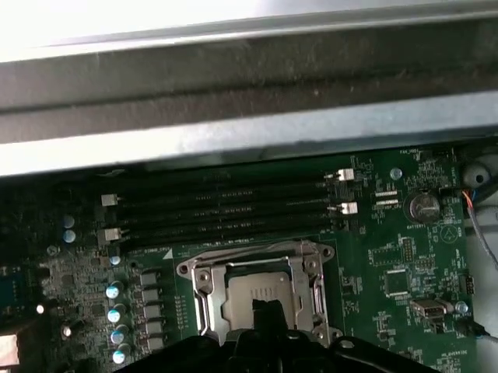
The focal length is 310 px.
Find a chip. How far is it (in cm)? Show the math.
Pixel: (397, 279)
Opposite edges: (394, 270), (397, 294)
Size in the image = sqrt((397 - 394)^2 + (294 - 270)^2) = 24 px
Physical size: about 1.6 cm
Depth = focal length * physical size / size in the image = 310 * 1.6 / 24 = 20.7 cm
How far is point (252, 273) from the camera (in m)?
0.194
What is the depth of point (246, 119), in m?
0.052
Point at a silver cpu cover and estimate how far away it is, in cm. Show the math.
Pixel: (229, 277)
Opposite edges: (194, 291), (325, 293)
Size in the image = sqrt((325 - 194)^2 + (293 - 291)^2) = 131 px
Physical size: about 8.3 cm
Depth = focal length * physical size / size in the image = 310 * 8.3 / 131 = 19.6 cm
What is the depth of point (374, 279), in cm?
20.4
